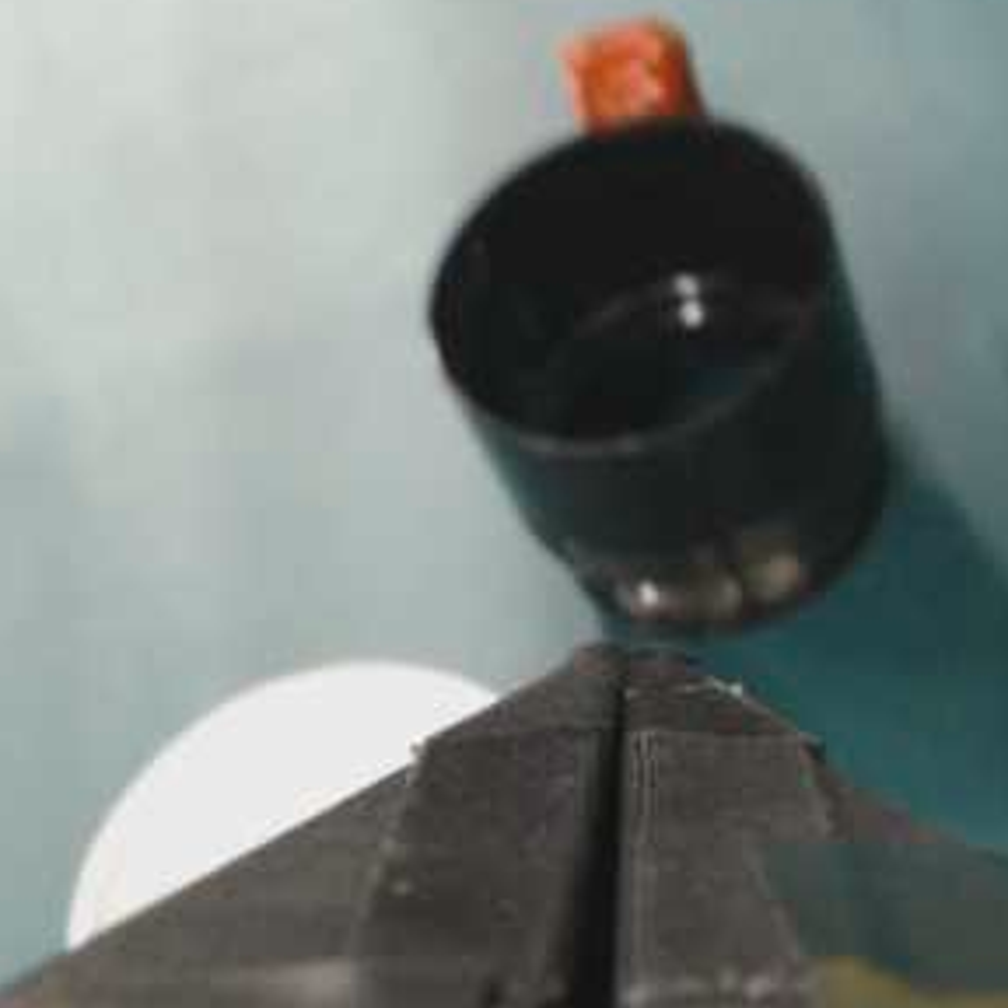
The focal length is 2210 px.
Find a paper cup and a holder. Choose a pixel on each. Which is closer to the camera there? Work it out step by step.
Paper cup: pixel (250, 778), depth ≈ 33.9 cm
Holder: pixel (659, 376), depth ≈ 42.4 cm
Compare the depths: 33.9 < 42.4
Closer to the camera: paper cup
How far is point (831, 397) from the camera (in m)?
0.375
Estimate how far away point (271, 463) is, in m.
0.455
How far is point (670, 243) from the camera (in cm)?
41.0
